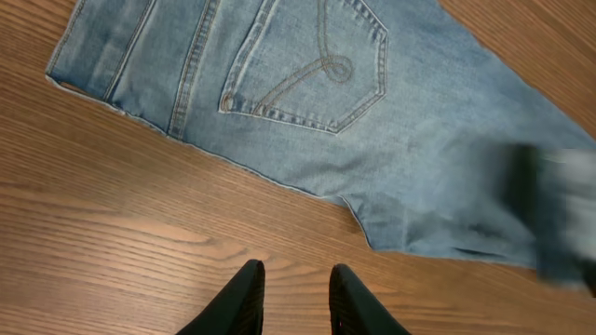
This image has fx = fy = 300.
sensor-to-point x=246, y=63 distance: 24.9 centimetres
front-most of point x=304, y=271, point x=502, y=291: point x=304, y=271
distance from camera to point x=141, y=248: 29.7 centimetres
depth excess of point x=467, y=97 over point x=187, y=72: 9.6 centimetres
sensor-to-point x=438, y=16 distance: 28.9 centimetres
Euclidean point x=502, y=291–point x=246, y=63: 48.1 centimetres
